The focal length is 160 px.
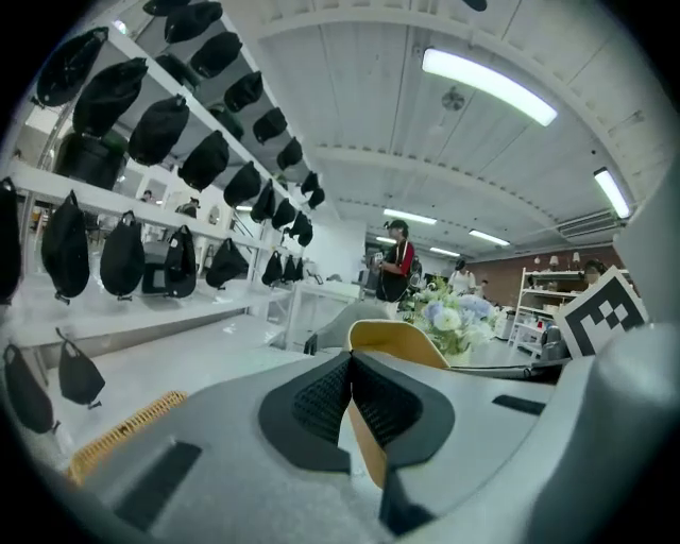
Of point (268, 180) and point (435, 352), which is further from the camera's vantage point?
point (268, 180)

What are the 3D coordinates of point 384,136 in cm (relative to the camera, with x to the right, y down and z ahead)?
(54.8, -187.1, 178.5)

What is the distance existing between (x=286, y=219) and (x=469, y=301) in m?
1.15

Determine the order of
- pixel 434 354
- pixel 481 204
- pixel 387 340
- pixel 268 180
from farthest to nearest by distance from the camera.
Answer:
pixel 481 204 > pixel 268 180 > pixel 387 340 > pixel 434 354

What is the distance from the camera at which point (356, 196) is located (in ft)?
12.34

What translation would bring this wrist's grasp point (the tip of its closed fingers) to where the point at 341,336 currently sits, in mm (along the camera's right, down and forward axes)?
(-21, 295, 735)

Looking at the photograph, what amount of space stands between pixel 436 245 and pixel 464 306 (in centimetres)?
569.0

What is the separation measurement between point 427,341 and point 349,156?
2.79 meters

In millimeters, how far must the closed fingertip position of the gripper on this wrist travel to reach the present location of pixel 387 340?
105

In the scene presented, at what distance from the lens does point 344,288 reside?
1633 millimetres

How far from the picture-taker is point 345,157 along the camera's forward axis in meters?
2.22

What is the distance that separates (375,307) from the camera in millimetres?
920

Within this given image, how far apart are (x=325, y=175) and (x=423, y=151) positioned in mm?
1961

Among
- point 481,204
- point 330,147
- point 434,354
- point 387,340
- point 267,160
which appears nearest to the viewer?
point 434,354

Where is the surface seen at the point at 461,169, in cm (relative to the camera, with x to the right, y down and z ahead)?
(181.5, -160.0, 190.5)

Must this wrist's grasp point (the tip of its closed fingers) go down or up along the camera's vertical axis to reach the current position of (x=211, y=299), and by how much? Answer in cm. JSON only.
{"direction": "down", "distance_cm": 9.3}

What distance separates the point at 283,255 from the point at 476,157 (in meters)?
2.77

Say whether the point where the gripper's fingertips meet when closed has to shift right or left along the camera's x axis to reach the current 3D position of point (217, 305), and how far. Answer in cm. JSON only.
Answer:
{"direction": "left", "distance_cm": 66.4}

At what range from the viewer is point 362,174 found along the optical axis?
2816 mm

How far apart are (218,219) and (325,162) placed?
9.163ft

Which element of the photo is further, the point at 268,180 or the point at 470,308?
the point at 268,180

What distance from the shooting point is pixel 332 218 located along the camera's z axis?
5.10 meters

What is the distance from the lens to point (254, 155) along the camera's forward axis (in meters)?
1.18

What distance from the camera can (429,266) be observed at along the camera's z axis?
5.57 meters

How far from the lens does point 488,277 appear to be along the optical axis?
4.39 meters

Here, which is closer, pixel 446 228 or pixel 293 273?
pixel 293 273

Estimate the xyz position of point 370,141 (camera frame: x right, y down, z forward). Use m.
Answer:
(0.381, -1.909, 1.949)
